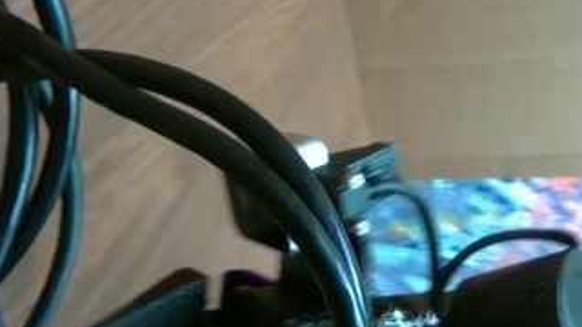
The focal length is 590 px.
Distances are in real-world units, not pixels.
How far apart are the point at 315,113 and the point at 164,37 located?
32.8cm

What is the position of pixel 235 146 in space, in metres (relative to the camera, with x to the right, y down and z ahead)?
(-0.008, -0.003, 0.091)

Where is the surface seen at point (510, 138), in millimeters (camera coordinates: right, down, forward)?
(365, -41, 948)

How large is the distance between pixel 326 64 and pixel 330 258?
716 mm

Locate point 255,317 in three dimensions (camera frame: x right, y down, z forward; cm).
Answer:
(-1.3, 6.2, 24.4)

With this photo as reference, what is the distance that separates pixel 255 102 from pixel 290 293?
1.173ft

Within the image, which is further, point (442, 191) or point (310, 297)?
point (442, 191)

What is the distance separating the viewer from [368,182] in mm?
228

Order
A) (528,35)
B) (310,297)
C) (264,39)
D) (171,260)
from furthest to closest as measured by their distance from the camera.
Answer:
(528,35), (264,39), (171,260), (310,297)

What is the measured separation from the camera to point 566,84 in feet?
2.827

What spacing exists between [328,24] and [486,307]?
61.2 cm

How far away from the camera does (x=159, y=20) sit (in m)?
0.432

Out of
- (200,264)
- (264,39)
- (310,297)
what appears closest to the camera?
(310,297)

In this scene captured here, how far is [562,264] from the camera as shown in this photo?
0.227 m

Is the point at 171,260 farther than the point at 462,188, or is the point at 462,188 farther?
the point at 462,188

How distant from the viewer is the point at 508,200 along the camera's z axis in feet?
3.410

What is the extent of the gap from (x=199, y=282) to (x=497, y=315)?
0.125 meters

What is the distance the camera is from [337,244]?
0.294ft

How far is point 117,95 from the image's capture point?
0.301 ft

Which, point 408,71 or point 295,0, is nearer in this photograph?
point 295,0

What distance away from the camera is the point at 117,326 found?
0.759ft

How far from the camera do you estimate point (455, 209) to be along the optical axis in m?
1.082
